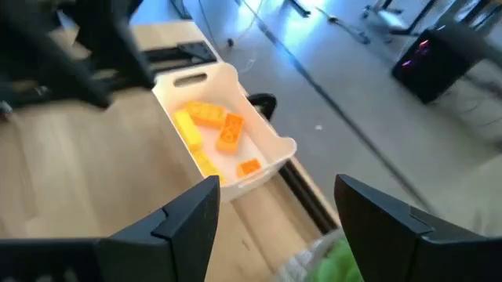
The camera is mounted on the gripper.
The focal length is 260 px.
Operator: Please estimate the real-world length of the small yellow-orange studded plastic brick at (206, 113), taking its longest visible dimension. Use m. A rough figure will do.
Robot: 0.06 m
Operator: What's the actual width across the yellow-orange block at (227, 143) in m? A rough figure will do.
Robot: 0.03 m
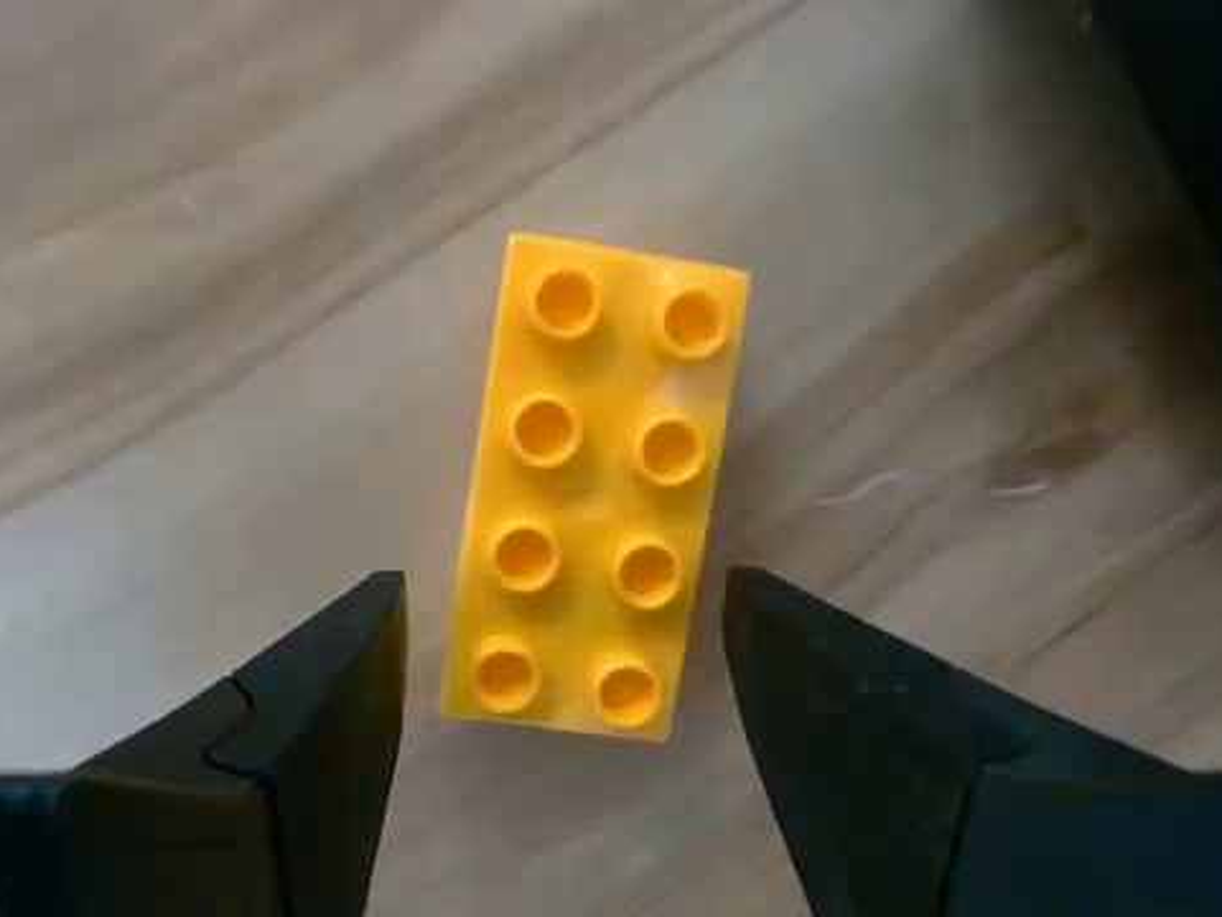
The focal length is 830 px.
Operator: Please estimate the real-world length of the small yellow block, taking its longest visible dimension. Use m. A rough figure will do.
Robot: 0.06 m
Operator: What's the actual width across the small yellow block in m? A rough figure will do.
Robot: 0.03 m
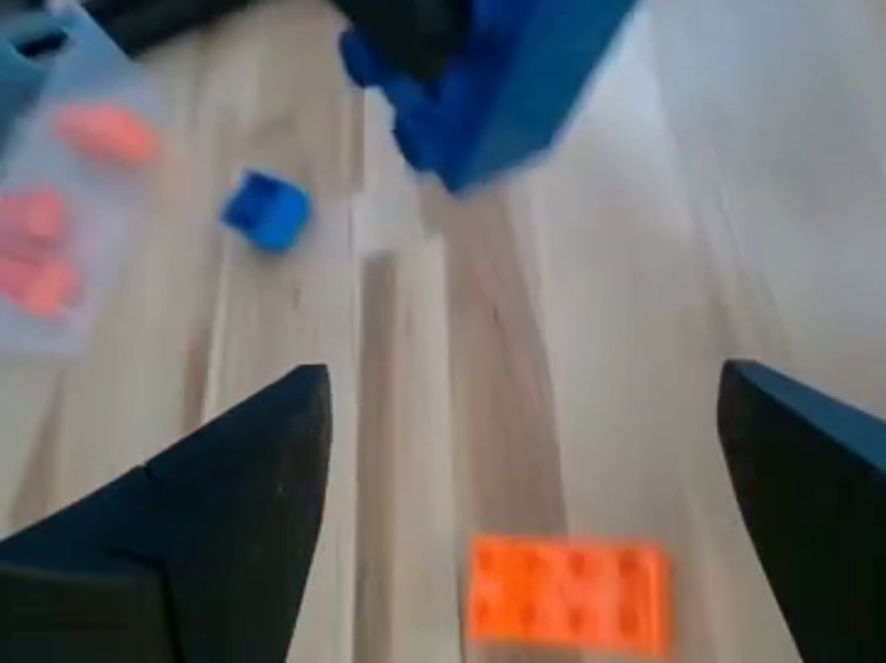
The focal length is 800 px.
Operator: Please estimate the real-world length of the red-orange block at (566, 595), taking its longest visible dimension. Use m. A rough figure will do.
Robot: 0.06 m
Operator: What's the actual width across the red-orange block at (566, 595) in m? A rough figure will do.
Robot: 0.03 m
